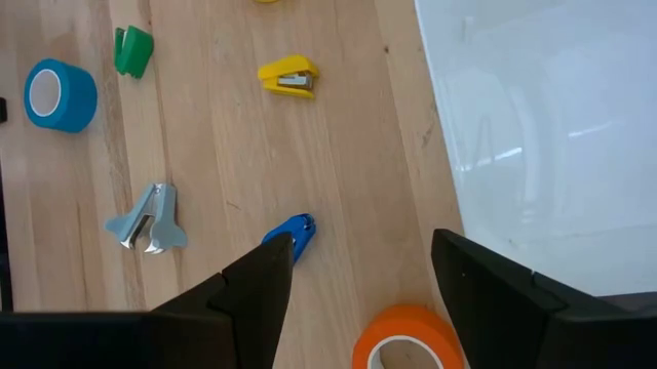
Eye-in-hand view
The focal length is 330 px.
Suppose someone at the camera is told the stapler at (285, 76) is leftward of the orange tape at (407, 323). Were they told the truth? yes
Nudge the stapler at (285, 76) a little leftward in the picture: are the orange tape at (407, 323) and the stapler at (285, 76) then closer together or further apart? further apart
